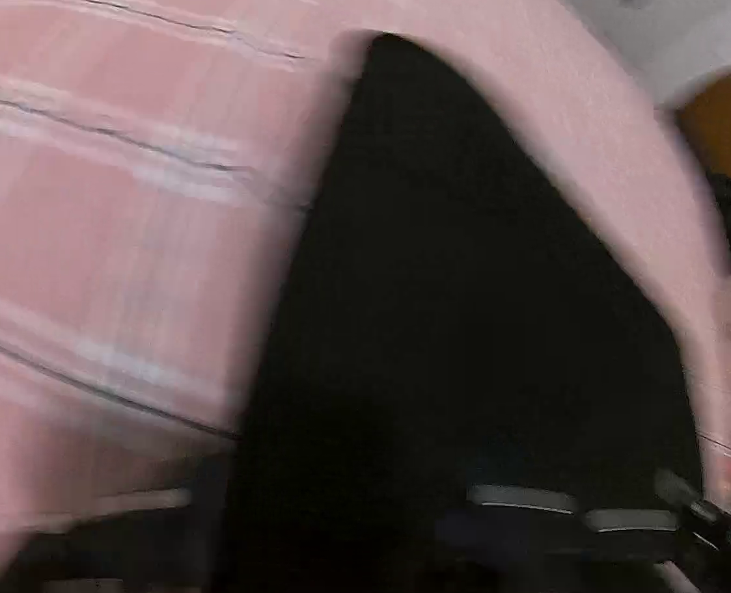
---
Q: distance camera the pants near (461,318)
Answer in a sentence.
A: The distance between the lens and the pants near (461,318) is 6.4 inches.
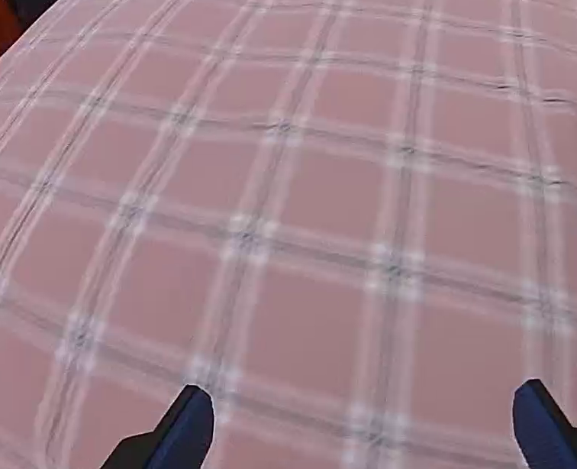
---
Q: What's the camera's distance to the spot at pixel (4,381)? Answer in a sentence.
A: The camera depth at the spot at pixel (4,381) is 9.6 inches.
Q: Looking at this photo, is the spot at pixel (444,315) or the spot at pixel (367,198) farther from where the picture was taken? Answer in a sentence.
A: Of the spot at pixel (444,315) and the spot at pixel (367,198), the one farther from the camera is the spot at pixel (367,198).
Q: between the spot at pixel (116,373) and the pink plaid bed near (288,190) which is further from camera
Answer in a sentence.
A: Between the spot at pixel (116,373) and the pink plaid bed near (288,190), the one lying at greater depth is the pink plaid bed near (288,190).
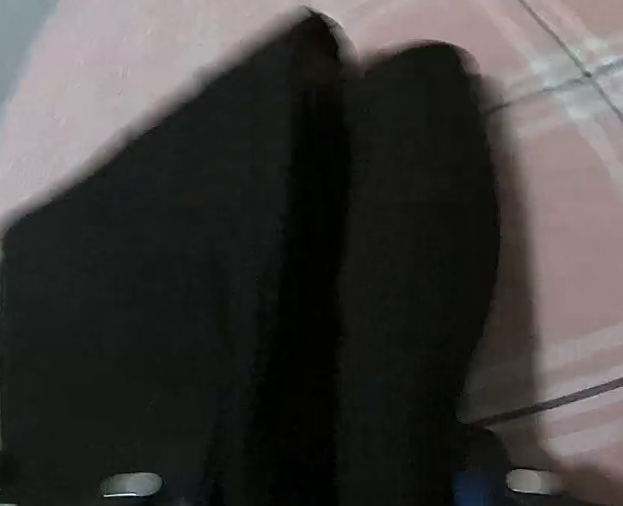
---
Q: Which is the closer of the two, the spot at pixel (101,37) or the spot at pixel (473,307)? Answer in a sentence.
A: Out of the spot at pixel (101,37) and the spot at pixel (473,307), closest to the camera is the spot at pixel (473,307).
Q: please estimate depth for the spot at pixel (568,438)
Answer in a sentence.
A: The estimated depth of the spot at pixel (568,438) from the camera is 3.8 inches.
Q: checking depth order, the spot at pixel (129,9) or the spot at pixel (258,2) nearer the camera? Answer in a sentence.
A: Looking at the spot at pixel (129,9) and the spot at pixel (258,2), the camera sits closer to the spot at pixel (258,2).
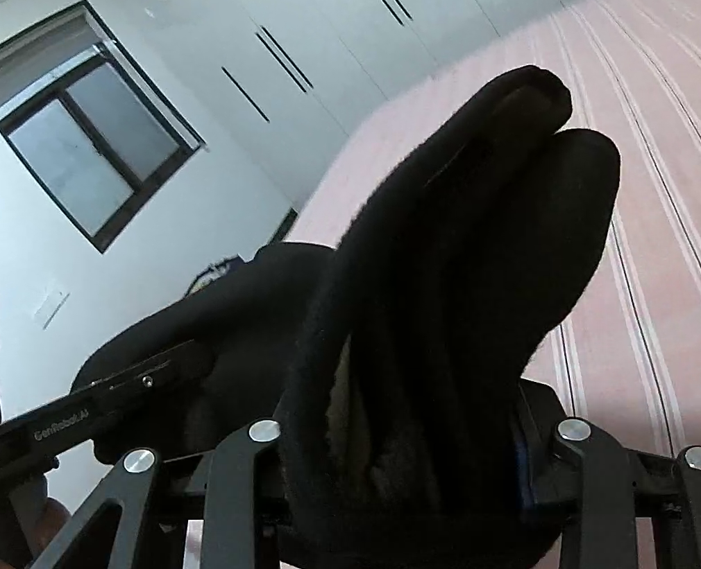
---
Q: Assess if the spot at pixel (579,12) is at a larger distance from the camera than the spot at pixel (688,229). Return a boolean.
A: True
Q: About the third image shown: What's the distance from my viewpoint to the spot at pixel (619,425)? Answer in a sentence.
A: The camera depth at the spot at pixel (619,425) is 3.5 inches.
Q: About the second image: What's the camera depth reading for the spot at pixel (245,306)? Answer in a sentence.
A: The camera depth at the spot at pixel (245,306) is 9.9 inches.
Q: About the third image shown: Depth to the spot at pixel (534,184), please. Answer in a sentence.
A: The spot at pixel (534,184) has a depth from the camera of 4.9 inches.
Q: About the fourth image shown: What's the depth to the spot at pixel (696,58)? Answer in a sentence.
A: The estimated depth of the spot at pixel (696,58) from the camera is 19.5 inches.
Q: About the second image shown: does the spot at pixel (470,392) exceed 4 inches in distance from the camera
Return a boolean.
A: True
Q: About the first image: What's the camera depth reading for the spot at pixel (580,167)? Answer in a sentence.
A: Looking through the camera, the spot at pixel (580,167) is about 13.1 inches away.
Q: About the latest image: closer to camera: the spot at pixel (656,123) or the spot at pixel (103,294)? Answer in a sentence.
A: Between the spot at pixel (656,123) and the spot at pixel (103,294), the one more in the foreground is the spot at pixel (656,123).
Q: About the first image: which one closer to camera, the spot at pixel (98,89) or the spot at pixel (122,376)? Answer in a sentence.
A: Between the spot at pixel (98,89) and the spot at pixel (122,376), the lens is nearest to the spot at pixel (122,376).
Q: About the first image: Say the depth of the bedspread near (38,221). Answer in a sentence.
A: Seen from the camera, the bedspread near (38,221) lies at a depth of 4.1 inches.
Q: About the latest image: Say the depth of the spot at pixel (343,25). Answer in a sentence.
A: The spot at pixel (343,25) sits 84.6 inches from the camera.
